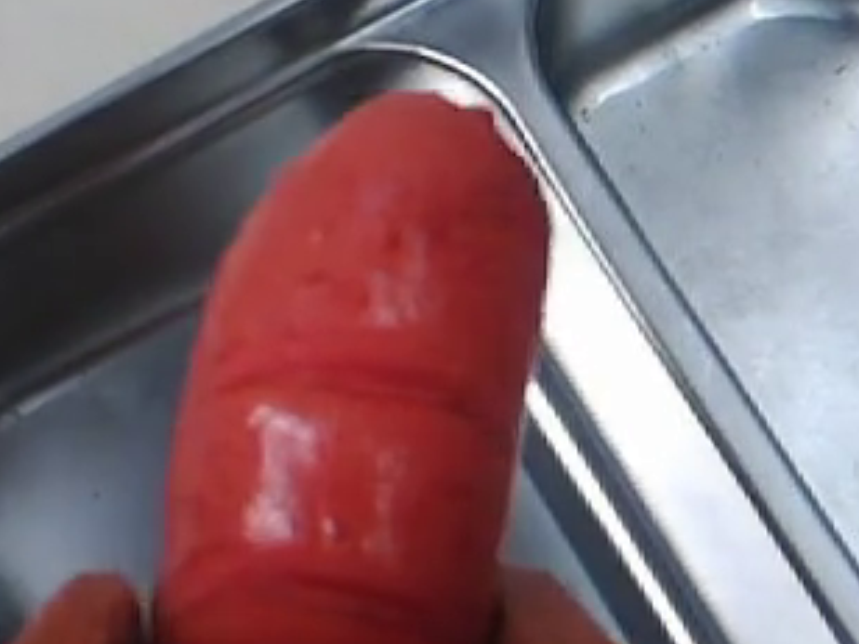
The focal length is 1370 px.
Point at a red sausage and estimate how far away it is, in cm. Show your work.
Location: (350, 414)
Endpoints: (168, 553), (498, 581)
Size in pixels = √((498 − 168)² + (581 − 553)²) = 331 px
Actual size ≈ 2.7 cm
Depth = focal length × actual size ÷ size in pixels = 1370 × 2.7 ÷ 331 = 11.2 cm
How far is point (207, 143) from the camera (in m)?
0.195
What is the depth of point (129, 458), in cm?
22.9
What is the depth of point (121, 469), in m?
0.228
